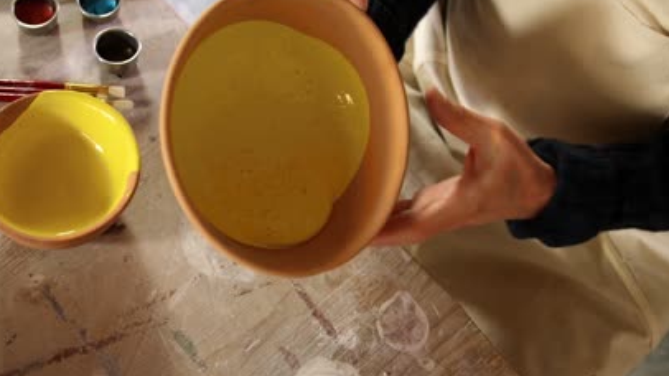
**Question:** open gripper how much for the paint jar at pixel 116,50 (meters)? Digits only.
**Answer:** 0.042

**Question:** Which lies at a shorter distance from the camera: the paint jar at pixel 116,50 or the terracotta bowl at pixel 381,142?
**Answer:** terracotta bowl

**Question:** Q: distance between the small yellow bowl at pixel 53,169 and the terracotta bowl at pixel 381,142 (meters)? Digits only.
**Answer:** 0.273

